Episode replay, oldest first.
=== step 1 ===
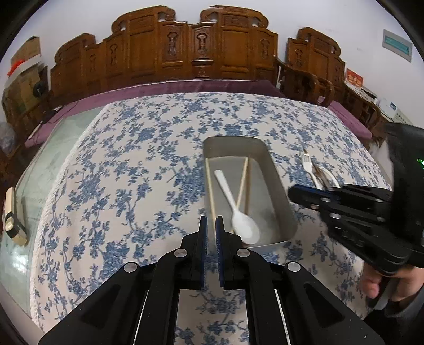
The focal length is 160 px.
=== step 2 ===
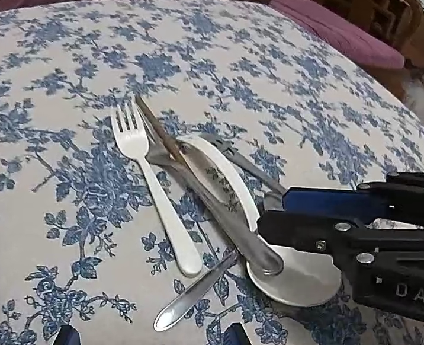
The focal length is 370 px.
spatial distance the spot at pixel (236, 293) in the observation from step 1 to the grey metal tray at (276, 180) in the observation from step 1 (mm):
190
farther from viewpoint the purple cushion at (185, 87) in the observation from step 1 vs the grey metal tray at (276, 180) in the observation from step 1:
purple cushion
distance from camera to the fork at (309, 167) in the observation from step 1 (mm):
336
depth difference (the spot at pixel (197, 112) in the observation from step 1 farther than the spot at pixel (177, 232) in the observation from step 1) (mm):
225
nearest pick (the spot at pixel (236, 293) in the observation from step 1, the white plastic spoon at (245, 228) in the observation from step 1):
spot at pixel (236, 293) in the observation from step 1
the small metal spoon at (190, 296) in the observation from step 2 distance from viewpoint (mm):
195
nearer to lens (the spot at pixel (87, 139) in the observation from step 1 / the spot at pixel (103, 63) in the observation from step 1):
spot at pixel (87, 139) in the observation from step 1
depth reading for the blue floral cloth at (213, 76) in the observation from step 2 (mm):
399
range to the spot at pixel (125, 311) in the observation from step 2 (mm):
180
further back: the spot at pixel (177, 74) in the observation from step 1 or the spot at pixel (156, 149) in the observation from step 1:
spot at pixel (177, 74) in the observation from step 1
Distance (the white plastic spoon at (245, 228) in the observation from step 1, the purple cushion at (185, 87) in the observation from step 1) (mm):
961
